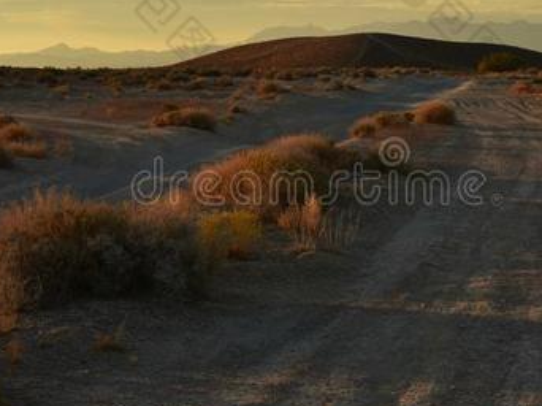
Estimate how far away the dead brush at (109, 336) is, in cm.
858.6
